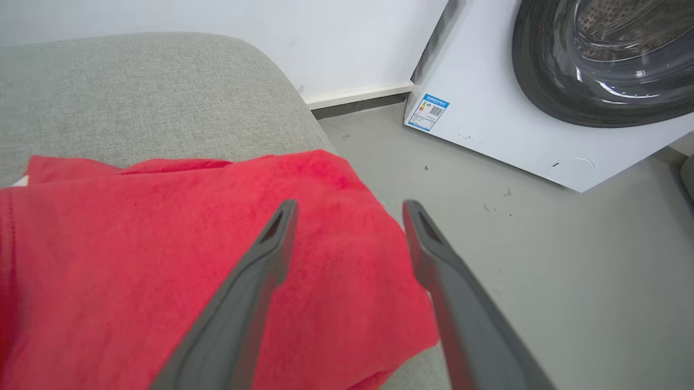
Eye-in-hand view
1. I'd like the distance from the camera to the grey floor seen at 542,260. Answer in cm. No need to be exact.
74 centimeters
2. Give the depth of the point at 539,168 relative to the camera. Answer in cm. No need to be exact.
89 centimeters
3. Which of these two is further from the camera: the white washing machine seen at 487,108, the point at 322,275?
the white washing machine seen at 487,108
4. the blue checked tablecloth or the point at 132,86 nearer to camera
not visible
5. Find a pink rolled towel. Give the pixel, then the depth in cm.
pink rolled towel not visible
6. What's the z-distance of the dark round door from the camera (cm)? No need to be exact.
53 centimeters
